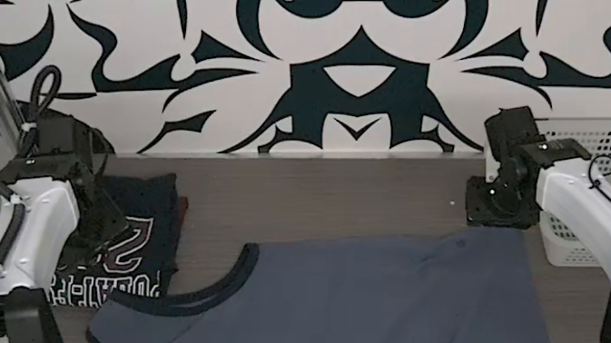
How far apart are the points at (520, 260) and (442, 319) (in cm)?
18.1
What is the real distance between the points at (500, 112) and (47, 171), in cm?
54.4
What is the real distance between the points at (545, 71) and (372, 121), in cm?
30.2
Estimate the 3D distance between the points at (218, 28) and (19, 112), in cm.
39.7
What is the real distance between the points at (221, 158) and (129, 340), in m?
0.409
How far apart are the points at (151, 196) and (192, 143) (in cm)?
17.2
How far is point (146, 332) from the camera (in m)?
0.989
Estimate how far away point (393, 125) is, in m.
1.235
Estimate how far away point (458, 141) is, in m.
1.260
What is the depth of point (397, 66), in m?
1.146
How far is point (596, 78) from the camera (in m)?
1.156
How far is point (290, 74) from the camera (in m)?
1.153
